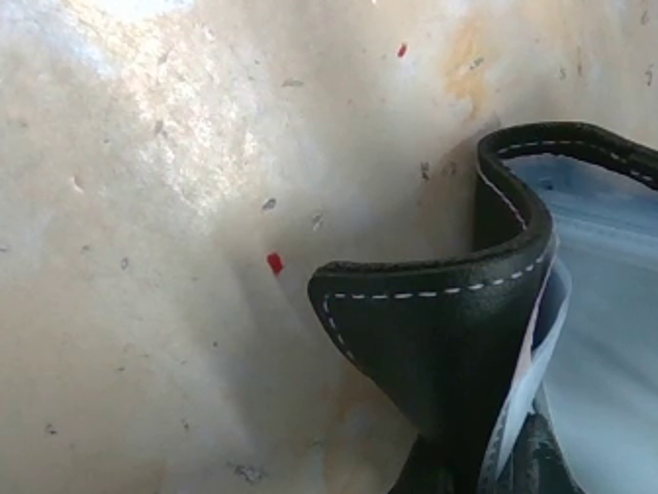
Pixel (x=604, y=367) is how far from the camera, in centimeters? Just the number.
13.1
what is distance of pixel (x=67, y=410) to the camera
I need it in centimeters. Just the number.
11.1
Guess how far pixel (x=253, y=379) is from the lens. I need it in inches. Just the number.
5.0
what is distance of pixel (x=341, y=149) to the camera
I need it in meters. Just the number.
0.127
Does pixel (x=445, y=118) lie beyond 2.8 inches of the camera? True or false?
True
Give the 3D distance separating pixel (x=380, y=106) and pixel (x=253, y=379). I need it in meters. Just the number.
0.044
